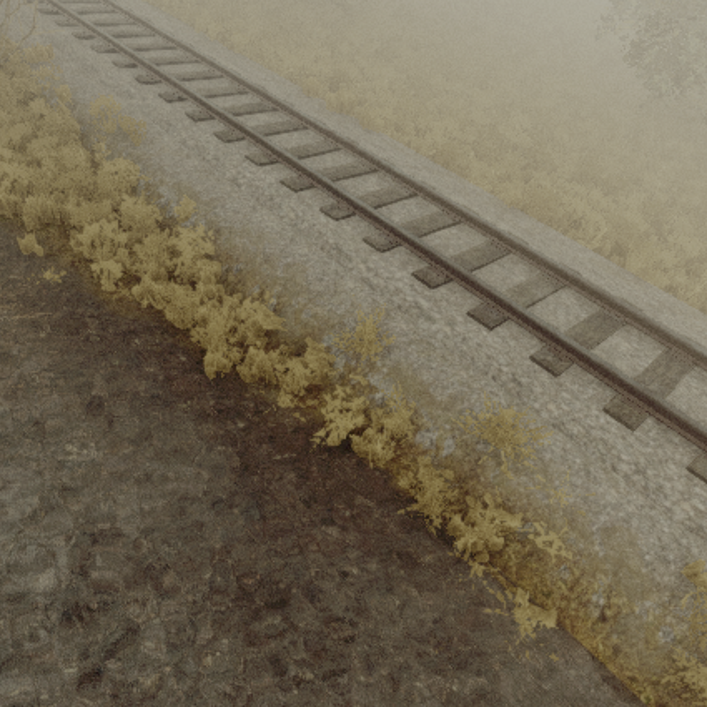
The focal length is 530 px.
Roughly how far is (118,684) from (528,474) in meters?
4.29

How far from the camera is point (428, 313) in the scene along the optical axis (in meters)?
7.23

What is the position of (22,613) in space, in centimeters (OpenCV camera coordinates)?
(-276, 216, 407)

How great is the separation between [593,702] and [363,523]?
246cm

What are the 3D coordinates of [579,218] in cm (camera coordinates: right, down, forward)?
(474, -283, 1206)

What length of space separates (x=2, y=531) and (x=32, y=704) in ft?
5.06

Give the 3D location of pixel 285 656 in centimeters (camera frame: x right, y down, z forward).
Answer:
(-58, 256, 434)

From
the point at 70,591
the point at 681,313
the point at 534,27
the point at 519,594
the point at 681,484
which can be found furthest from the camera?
the point at 534,27

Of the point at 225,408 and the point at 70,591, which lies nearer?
the point at 70,591

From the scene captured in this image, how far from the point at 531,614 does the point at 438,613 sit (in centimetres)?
87

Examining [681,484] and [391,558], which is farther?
[681,484]

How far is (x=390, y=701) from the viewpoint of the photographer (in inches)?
169

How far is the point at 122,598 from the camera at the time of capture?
14.3 feet

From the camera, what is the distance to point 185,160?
9201 mm

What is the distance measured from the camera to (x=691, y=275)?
34.9 feet

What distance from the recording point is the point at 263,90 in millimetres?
11400

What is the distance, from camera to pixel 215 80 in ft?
39.3

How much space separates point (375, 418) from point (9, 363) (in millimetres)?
4329

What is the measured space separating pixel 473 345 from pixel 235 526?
3703mm

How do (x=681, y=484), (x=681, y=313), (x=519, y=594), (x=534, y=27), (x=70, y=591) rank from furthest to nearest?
(x=534, y=27) > (x=681, y=313) > (x=681, y=484) > (x=519, y=594) > (x=70, y=591)

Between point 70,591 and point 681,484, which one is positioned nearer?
point 70,591

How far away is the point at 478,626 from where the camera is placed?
494 centimetres

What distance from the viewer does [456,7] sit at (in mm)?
25734
